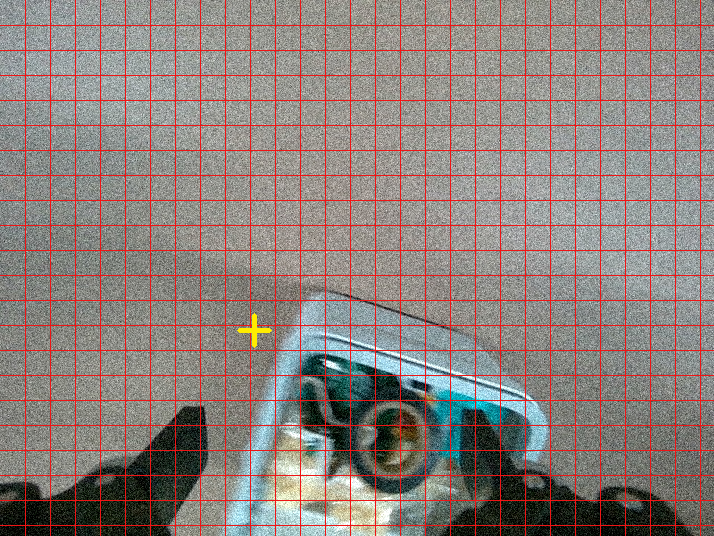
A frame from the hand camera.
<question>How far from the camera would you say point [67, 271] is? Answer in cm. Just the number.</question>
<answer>32</answer>
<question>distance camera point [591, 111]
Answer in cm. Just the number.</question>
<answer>31</answer>
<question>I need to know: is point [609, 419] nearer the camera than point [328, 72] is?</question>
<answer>no</answer>
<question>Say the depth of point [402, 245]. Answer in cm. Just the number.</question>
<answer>33</answer>
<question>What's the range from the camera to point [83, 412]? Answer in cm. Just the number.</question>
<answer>35</answer>
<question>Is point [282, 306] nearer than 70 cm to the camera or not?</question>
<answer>yes</answer>
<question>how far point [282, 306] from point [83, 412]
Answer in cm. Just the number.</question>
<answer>19</answer>
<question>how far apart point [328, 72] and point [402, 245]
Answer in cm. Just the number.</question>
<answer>13</answer>
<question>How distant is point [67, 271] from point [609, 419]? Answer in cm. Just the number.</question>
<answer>45</answer>
